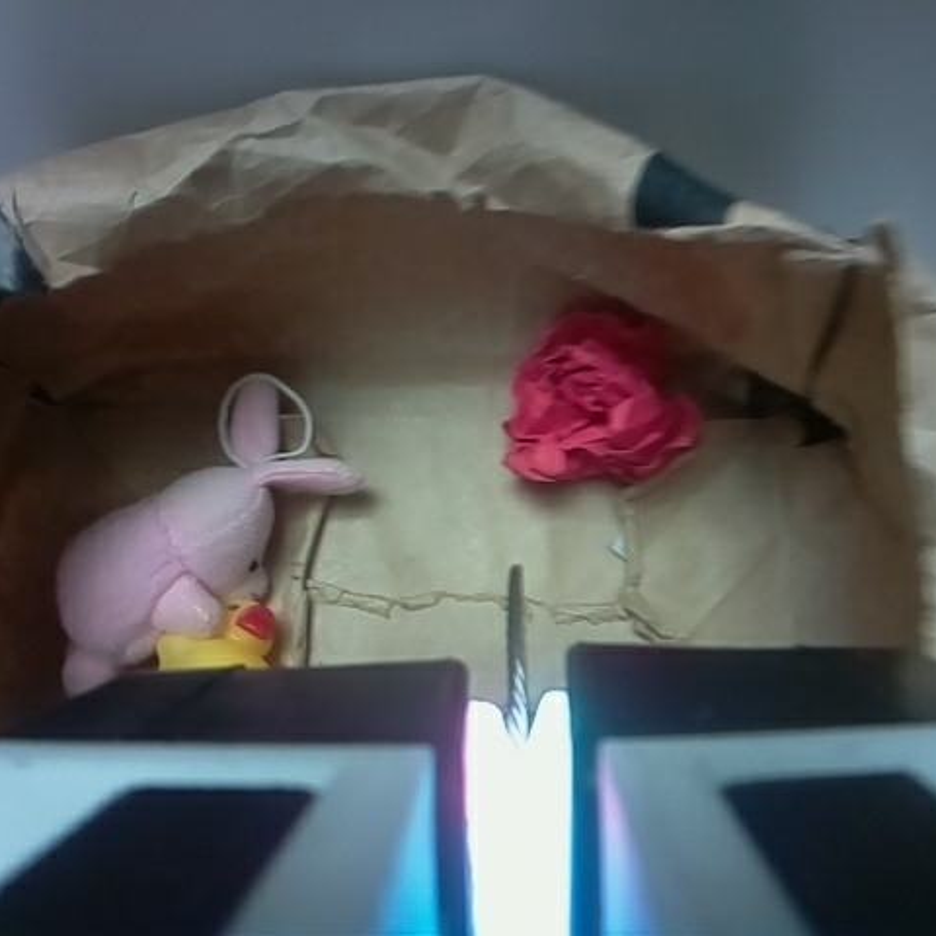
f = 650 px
<question>Which lies at the greater depth: the red flower or the paper bag?</question>
<answer>the red flower</answer>
<question>Exceeds 2.1 centimeters in width: the red flower? (yes/no)</question>
<answer>yes</answer>
